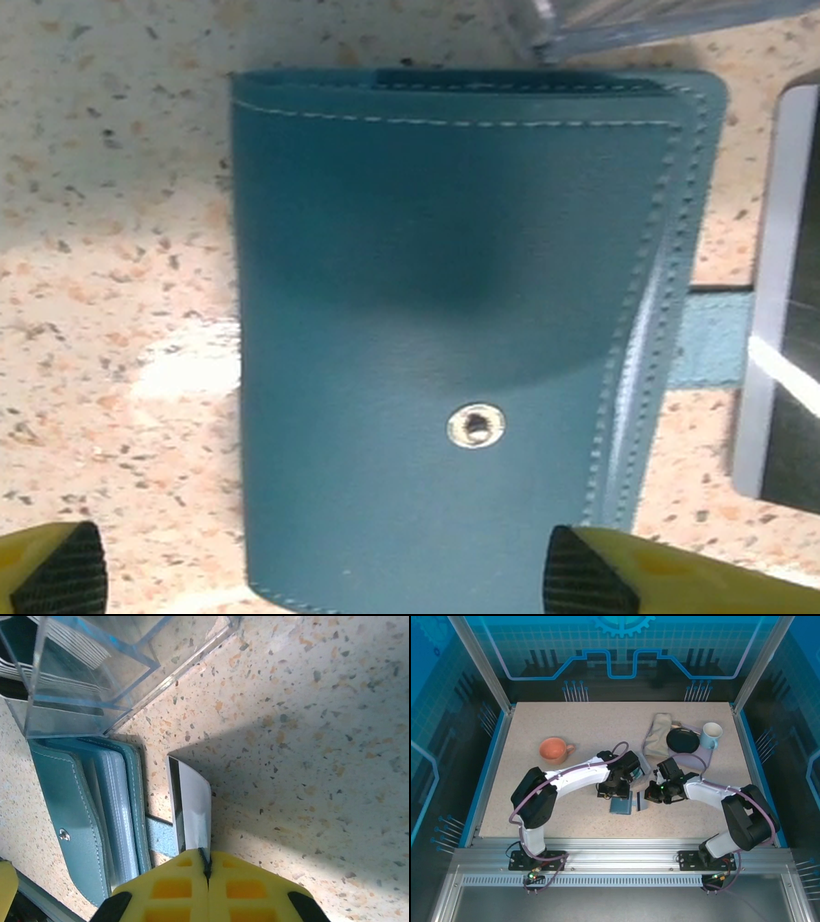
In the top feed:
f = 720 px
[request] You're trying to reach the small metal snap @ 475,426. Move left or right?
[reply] right
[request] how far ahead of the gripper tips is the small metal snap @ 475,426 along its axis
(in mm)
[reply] about 31mm
